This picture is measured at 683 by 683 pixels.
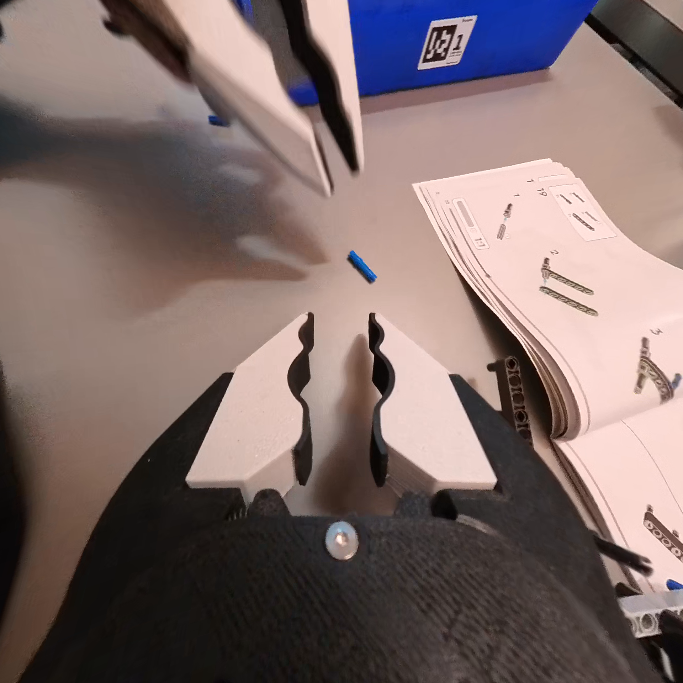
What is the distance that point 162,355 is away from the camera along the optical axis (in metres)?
0.151

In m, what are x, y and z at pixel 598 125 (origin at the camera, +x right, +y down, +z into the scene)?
(0.226, -0.190, 0.252)

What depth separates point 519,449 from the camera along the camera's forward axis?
0.229 feet

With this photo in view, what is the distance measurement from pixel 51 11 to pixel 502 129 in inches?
15.61

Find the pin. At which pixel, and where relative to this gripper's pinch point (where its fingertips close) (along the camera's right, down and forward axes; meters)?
[362,266], offset (0.013, -0.031, 0.022)

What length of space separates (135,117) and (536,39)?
0.330 meters

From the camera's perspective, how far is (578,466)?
0.141m

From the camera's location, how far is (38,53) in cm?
22.6

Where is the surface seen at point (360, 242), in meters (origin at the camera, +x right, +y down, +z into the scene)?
(0.012, -0.064, 0.187)

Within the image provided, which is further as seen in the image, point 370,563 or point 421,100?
point 421,100

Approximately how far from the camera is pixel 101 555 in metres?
0.051

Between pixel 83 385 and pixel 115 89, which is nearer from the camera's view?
pixel 83 385

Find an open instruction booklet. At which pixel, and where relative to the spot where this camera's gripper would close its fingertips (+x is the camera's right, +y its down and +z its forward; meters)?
(554, 295), offset (0.126, -0.013, 0.017)

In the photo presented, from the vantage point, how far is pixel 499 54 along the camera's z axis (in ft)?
0.796

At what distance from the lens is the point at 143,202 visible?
0.606 feet

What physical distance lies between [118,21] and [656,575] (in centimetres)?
30.0

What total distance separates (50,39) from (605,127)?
47.2 centimetres

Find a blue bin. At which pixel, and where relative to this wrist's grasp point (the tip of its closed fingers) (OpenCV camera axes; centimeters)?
[462,44], offset (9.5, -21.8, 7.2)

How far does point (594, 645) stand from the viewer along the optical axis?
4.0 centimetres

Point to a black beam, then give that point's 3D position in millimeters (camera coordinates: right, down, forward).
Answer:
(517,399), at (80, 26, 130)
